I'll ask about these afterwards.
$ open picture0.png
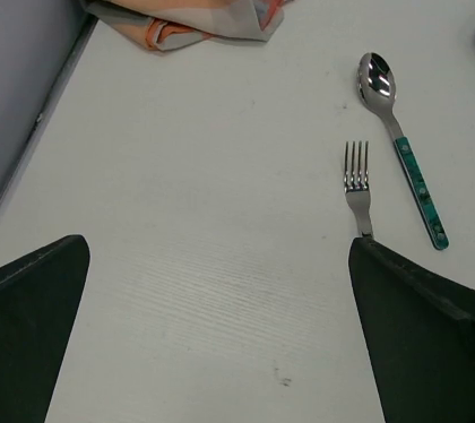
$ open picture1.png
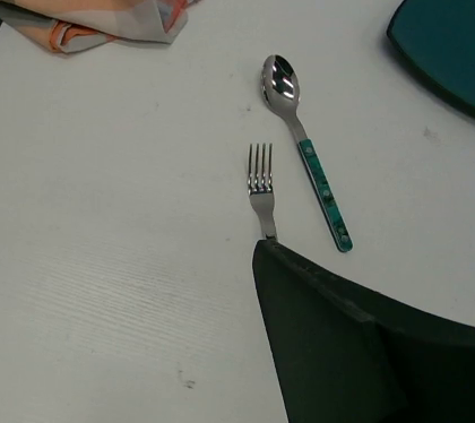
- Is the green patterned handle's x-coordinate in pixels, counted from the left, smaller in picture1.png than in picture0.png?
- Yes
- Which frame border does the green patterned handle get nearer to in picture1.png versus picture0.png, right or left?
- Left
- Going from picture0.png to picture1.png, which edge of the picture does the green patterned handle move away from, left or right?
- Right
